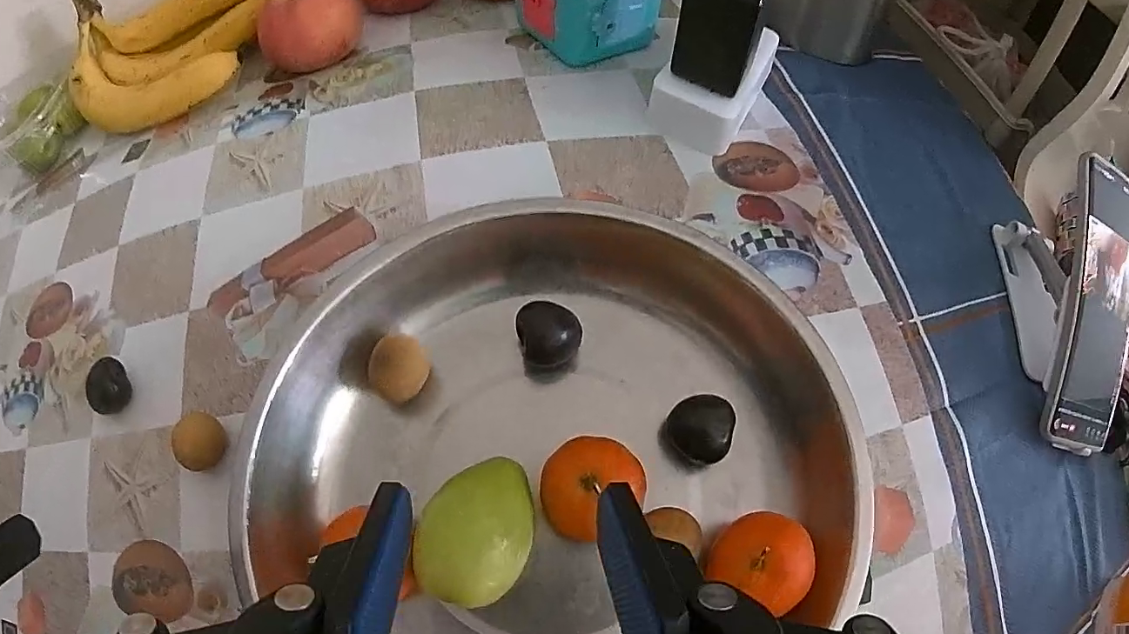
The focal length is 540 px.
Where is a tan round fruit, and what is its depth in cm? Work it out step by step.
Position in the image: (398, 369)
Opposite edges: (379, 395), (416, 340)
Apparent size = √((416 − 379)² + (395 − 340)²) = 66 px
Actual size ≈ 2.6 cm
Depth = focal length × actual size ÷ apparent size = 540 × 2.6 ÷ 66 = 21.3 cm
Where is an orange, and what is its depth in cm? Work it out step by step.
Position in the image: (587, 463)
Opposite edges: (547, 517), (630, 452)
Apparent size = √((630 − 547)² + (517 − 452)²) = 105 px
Actual size ≈ 3.6 cm
Depth = focal length × actual size ÷ apparent size = 540 × 3.6 ÷ 105 = 18.5 cm
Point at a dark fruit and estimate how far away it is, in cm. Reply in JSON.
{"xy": [698, 428], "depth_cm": 18.9}
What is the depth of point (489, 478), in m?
0.176
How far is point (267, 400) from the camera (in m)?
0.190
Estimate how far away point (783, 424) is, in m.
0.193
